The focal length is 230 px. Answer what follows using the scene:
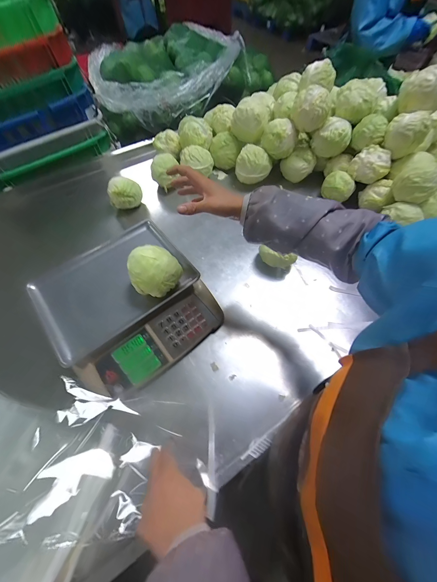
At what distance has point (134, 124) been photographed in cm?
152.5

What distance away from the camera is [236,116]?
782 millimetres

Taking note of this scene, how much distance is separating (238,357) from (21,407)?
498 millimetres

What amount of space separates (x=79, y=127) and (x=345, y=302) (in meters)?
1.30

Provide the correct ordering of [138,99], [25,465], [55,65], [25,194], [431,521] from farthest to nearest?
[138,99] > [25,194] > [55,65] > [25,465] > [431,521]

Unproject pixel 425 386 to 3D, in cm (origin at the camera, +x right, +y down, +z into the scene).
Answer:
(17.3, 8.0, 19.1)

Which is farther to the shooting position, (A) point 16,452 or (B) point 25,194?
(B) point 25,194

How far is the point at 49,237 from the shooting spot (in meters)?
1.23

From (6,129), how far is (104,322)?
0.98 m

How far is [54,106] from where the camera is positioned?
930 millimetres

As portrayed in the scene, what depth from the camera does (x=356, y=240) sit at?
34.3cm

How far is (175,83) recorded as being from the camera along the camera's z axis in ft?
4.39

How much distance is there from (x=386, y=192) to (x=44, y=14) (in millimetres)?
1306

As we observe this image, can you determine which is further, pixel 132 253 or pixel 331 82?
pixel 331 82

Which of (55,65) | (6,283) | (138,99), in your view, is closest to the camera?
(55,65)

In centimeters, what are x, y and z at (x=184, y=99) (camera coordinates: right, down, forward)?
(-21.6, -120.4, 142.7)

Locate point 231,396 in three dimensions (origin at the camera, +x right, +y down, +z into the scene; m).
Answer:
(0.032, 0.248, 0.533)

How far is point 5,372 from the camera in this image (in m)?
1.09

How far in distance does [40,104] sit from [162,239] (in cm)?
87.8

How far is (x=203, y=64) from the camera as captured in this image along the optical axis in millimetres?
1312

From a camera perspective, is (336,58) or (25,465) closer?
(25,465)

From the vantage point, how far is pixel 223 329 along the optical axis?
1.967 feet

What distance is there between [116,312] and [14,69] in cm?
98.9
